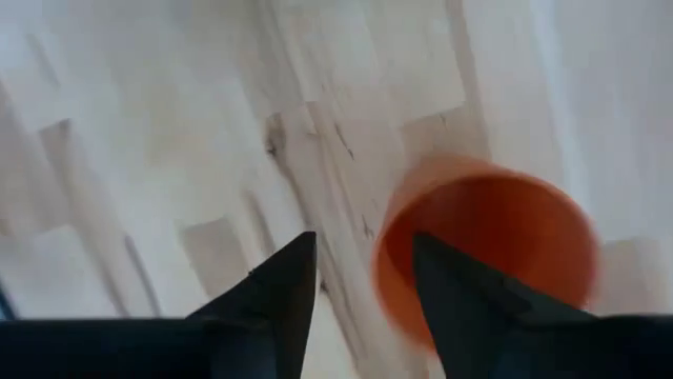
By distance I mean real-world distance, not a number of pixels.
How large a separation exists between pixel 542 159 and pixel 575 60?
0.056m

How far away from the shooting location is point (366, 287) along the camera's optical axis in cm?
24.1

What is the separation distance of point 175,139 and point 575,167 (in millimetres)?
256

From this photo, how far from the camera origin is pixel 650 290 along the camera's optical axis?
0.209 metres

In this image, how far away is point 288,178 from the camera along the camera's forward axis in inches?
9.05

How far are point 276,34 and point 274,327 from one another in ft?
0.636

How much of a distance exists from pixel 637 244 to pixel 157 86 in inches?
12.62

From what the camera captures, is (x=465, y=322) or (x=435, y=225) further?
(x=435, y=225)

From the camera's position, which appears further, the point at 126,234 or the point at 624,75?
the point at 126,234

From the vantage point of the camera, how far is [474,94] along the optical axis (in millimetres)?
198

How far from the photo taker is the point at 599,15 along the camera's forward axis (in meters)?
0.179

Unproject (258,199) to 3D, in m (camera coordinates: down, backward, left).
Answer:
(0.007, -0.237, 0.054)

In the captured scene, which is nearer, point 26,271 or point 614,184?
point 614,184

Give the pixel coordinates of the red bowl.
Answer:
[489, 247]

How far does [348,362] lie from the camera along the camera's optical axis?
0.259m

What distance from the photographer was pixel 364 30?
200 mm

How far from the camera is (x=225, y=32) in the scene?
21.3 cm

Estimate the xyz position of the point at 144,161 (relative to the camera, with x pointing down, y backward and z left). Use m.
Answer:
(-0.020, -0.245, 0.138)
